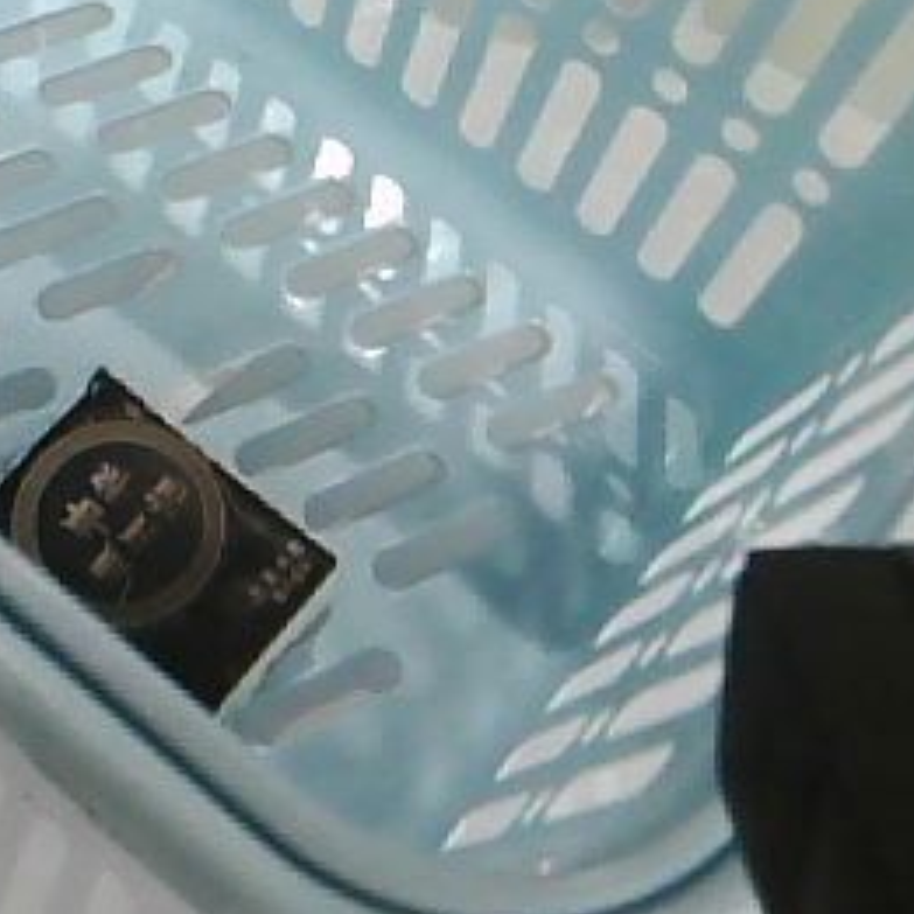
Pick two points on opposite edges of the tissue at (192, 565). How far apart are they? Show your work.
Physical size ≈ 6.9 cm
Edges: (47, 439), (282, 643)
Size in pixels = √((282 - 47)² + (643 - 439)²) = 311 px
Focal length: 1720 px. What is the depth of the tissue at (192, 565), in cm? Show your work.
Depth = focal length · physical size / size in pixels = 1720 · 6.9 / 311 = 38.2 cm
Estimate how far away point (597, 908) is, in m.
0.217
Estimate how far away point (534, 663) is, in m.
0.411
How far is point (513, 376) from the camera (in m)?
0.445
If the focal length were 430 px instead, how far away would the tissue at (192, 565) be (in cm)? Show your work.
Depth = focal length · physical size / size in pixels = 430 · 6.9 / 311 = 9.5 cm
